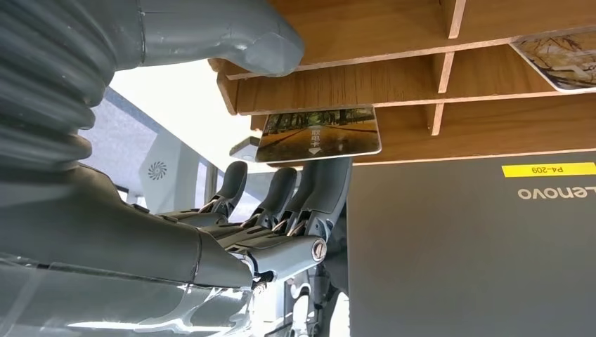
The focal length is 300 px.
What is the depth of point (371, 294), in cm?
24.9
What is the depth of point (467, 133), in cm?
15.9
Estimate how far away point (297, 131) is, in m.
0.145
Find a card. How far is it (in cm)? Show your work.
Pixel: (327, 133)
Edges: (261, 139), (378, 130)
Apparent size = √((378 − 261)² + (139 − 130)²) = 117 px
Physical size ≈ 5.5 cm
Distance = focal length × physical size ÷ apparent size = 300 × 5.5 ÷ 117 = 14.1 cm
